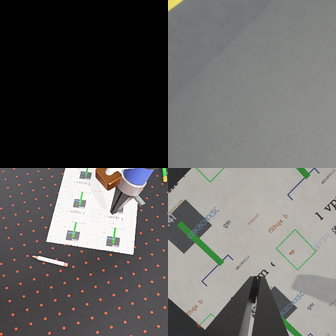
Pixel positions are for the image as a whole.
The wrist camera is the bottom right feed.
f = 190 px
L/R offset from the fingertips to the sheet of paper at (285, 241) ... 2.1 centimeters to the right.
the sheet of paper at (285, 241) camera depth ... 16.0 centimeters.
